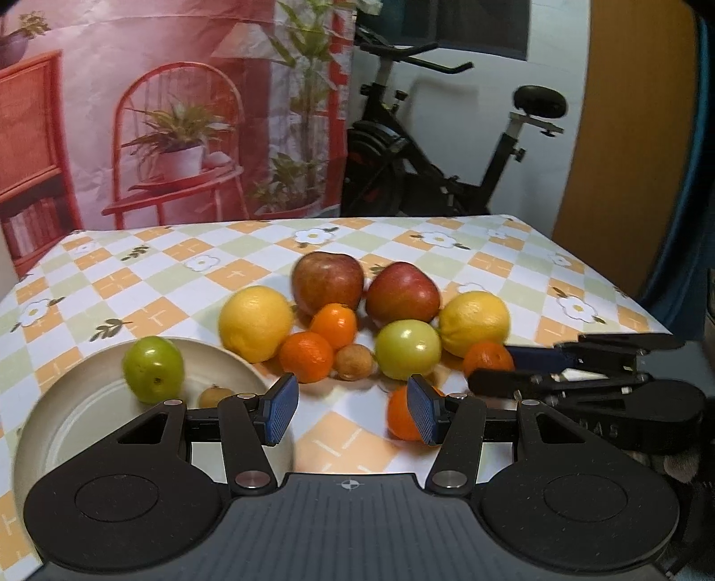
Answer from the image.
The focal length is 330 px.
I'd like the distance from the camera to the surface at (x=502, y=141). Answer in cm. ~99.2 cm
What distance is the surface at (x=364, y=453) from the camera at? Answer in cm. ~19.3 cm
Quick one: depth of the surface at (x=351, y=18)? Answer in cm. ~94.6 cm
